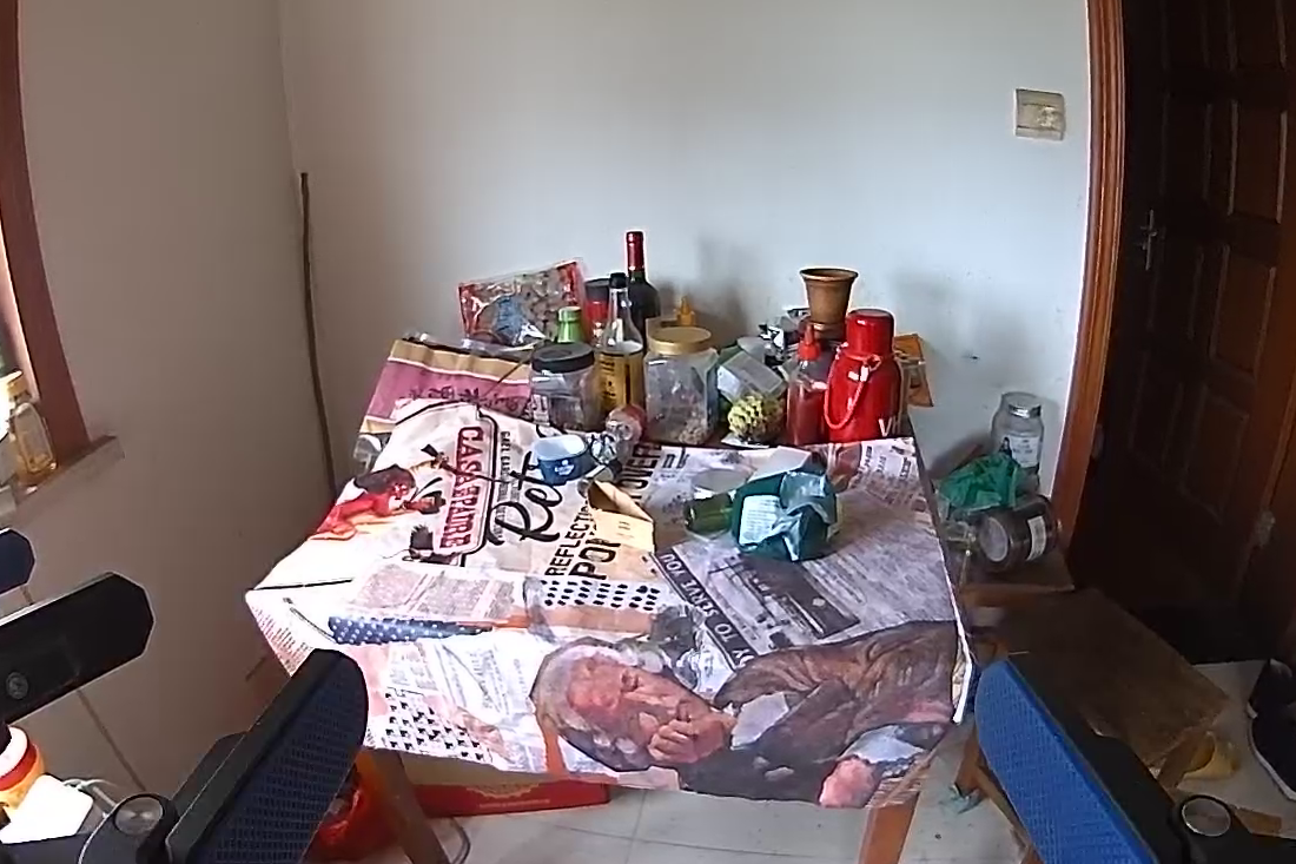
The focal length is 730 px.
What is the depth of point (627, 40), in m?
1.105
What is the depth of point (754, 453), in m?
1.015
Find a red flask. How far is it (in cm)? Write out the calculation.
Position in the image: (866, 377)
Edge pixels: (863, 309), (863, 439)
Size in the image = 439 − 309 = 130 px
Physical size ≈ 17.2 cm
Depth = focal length × physical size ÷ size in the image = 730 × 17.2 ÷ 130 = 96.6 cm
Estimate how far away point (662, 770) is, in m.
0.712
